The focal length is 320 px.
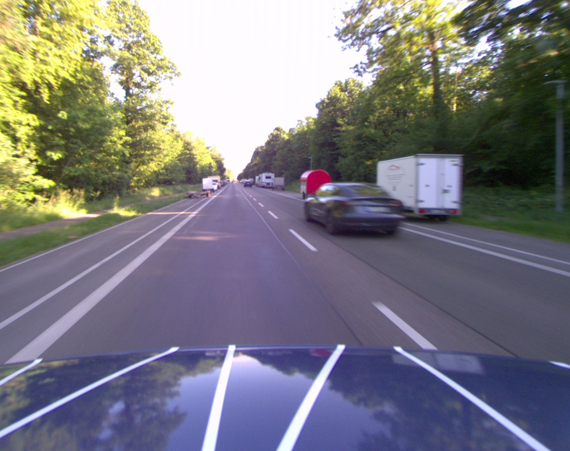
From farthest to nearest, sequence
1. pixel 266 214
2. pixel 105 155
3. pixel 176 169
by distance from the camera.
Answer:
pixel 176 169 → pixel 105 155 → pixel 266 214

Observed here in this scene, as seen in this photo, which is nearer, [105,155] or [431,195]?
[431,195]

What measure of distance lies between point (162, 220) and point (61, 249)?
220 inches

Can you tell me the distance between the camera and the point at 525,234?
1100cm

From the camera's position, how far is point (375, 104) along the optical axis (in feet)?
125

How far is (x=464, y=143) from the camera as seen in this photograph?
60.1ft

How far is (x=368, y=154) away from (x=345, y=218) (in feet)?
106

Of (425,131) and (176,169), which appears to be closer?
(425,131)

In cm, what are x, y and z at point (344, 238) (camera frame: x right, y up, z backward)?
(132, -25, -818)

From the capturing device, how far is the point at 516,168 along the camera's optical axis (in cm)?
2062

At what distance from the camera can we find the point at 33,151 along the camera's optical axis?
618 inches

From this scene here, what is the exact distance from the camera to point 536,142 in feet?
53.6

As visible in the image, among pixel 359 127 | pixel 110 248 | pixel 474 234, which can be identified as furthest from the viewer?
pixel 359 127

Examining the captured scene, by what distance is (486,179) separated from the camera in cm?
2158

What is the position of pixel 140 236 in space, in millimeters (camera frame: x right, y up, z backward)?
(-4705, -346, -9811)

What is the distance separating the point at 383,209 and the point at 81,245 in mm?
7966

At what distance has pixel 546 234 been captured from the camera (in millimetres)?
10581

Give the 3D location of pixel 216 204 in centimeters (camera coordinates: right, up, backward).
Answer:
(-492, 145, -2171)

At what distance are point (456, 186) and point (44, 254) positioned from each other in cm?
1294

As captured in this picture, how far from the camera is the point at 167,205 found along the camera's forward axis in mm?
21950

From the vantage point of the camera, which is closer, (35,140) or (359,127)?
(35,140)

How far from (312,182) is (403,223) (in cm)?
2037

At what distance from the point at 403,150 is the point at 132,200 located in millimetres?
21418
